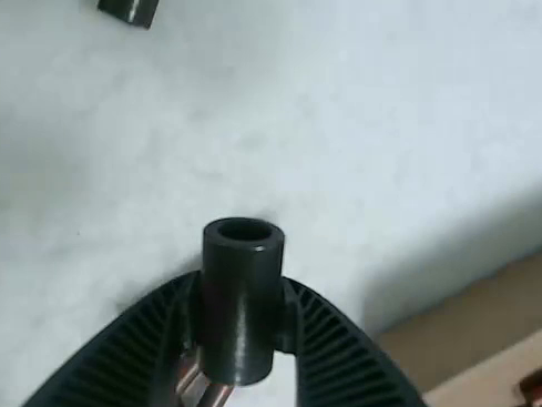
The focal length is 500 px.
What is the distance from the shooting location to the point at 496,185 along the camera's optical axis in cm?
20.7

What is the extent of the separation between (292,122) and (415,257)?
0.077m

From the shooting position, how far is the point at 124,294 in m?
0.193

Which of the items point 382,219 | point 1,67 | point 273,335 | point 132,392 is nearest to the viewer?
point 132,392

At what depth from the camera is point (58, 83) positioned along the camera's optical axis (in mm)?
169

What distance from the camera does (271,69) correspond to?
0.183 meters

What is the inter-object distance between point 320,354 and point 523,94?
0.152m

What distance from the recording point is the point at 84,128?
0.572ft

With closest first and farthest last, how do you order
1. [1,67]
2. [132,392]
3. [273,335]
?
[132,392] < [273,335] < [1,67]

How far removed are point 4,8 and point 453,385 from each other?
0.194 m

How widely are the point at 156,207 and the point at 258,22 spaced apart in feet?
0.251

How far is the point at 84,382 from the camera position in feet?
0.287

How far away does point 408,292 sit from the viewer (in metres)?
0.212

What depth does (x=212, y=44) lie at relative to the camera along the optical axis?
0.177 m

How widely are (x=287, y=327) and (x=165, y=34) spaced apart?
111 millimetres

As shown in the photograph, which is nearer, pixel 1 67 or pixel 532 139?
pixel 1 67

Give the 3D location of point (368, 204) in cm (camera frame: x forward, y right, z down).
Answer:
(20.1, 3.9, 0.0)

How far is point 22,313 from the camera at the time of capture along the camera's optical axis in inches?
7.42

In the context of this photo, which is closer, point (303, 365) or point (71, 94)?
point (303, 365)

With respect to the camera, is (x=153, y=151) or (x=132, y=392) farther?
(x=153, y=151)

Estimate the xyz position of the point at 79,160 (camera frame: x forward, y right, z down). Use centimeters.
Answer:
(17.7, -6.9, -1.6)

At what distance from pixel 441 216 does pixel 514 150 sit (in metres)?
0.039

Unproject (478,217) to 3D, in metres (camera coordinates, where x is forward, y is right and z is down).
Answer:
(0.209, 0.085, 0.006)
